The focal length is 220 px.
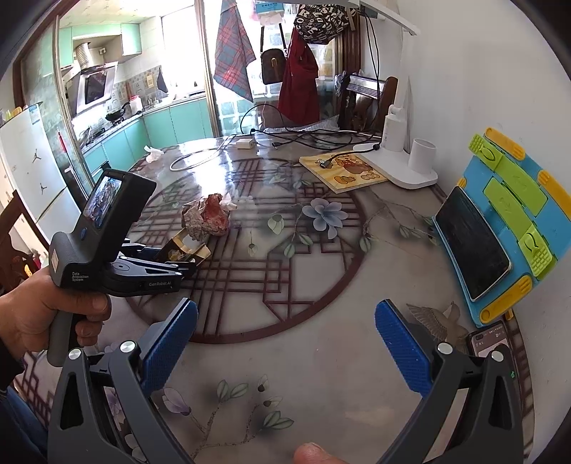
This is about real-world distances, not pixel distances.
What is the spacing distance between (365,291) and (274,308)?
107 mm

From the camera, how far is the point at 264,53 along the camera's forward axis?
0.752 metres

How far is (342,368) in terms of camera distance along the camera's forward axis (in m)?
0.180

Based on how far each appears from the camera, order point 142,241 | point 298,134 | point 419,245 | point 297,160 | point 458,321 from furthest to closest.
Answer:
1. point 298,134
2. point 297,160
3. point 142,241
4. point 419,245
5. point 458,321

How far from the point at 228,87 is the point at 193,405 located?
1.170m

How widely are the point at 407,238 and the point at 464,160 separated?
239 mm

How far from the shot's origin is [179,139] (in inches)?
93.57

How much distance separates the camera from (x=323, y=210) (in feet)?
1.137

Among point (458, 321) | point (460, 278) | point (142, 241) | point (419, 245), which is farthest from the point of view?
point (142, 241)

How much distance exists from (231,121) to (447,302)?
124.6 cm

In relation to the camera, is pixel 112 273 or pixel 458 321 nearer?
pixel 112 273

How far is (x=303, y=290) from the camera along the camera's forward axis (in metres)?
0.247

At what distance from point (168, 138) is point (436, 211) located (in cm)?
299.3

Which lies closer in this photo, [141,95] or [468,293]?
[468,293]

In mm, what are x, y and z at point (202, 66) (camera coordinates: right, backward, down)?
(-436, -814, -912)

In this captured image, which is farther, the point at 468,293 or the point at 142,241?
the point at 142,241

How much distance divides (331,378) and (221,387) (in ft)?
0.347

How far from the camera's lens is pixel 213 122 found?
1048 millimetres

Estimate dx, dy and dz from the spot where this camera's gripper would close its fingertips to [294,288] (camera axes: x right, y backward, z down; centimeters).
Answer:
(0.8, -12.0, 1.9)

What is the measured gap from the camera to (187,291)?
252 mm

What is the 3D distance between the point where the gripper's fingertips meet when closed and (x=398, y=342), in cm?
6.9

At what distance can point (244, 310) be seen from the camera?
23.2 cm

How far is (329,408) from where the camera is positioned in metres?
0.152

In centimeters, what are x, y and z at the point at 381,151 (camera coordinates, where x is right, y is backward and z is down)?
(23.2, -46.8, -21.9)

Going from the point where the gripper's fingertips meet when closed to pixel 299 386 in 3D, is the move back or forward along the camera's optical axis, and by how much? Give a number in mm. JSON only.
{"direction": "forward", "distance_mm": 42}

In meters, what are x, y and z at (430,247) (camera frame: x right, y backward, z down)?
(0.215, -0.278, 0.010)

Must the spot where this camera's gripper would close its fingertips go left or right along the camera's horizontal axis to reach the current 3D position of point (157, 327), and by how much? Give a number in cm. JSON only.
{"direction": "left", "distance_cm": 5.7}
